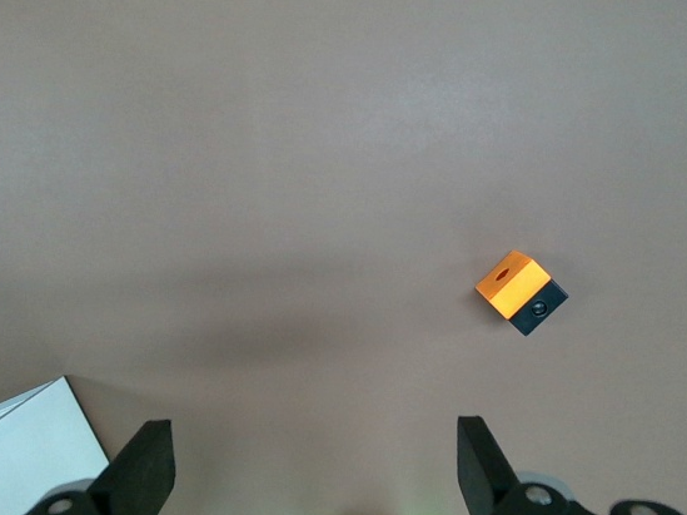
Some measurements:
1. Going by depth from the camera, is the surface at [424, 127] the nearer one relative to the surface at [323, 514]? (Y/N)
Y.
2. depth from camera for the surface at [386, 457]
69.8 centimetres.
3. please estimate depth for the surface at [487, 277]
64.0 centimetres.
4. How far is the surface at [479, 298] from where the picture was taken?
65.2 centimetres.
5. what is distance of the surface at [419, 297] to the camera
65.4 centimetres.
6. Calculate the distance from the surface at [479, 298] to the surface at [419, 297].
8.1 centimetres.
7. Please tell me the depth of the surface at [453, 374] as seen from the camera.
67.2 centimetres.
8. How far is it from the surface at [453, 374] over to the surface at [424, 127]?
33.6 centimetres.
